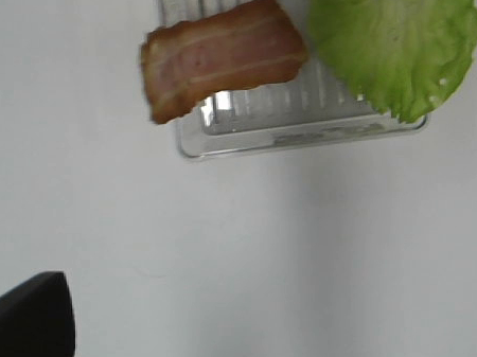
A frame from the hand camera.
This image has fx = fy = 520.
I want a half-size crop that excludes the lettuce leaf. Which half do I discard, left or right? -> right
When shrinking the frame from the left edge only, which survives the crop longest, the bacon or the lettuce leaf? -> the lettuce leaf
